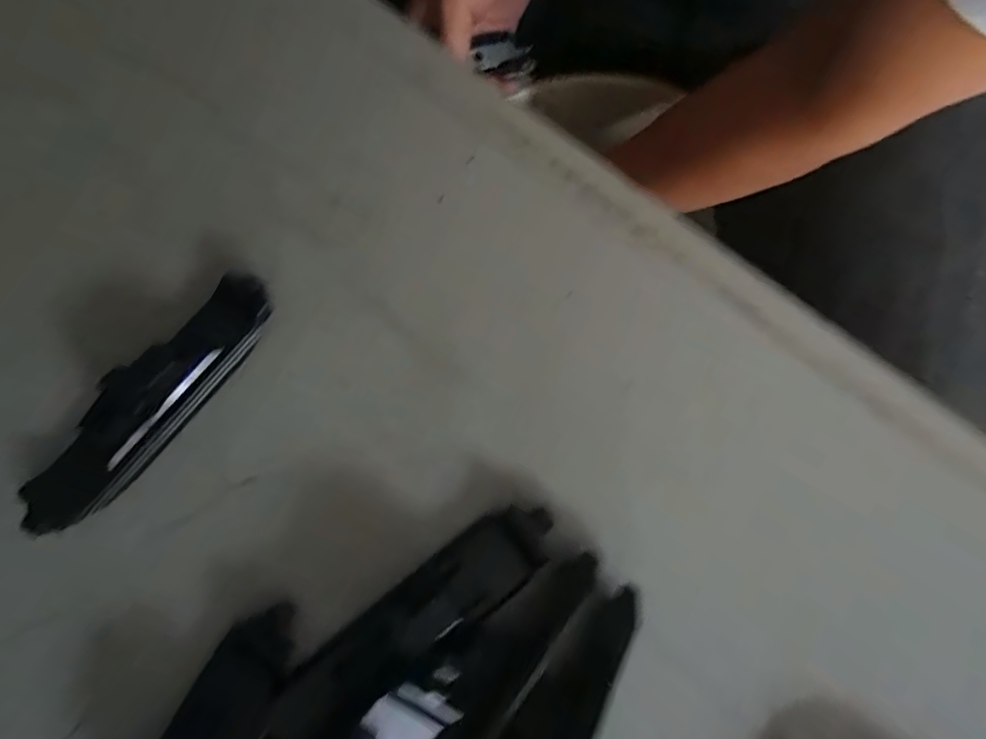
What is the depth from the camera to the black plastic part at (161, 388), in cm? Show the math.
Edges: (257, 277), (27, 532)
Actual size across the view ≈ 9.2 cm
Apparent size = √((257 − 27)² + (532 − 277)²) = 343 px
Focal length ≈ 570 px
Distance = focal length × actual size / apparent size = 570 × 9.2 / 343 = 15.3 cm
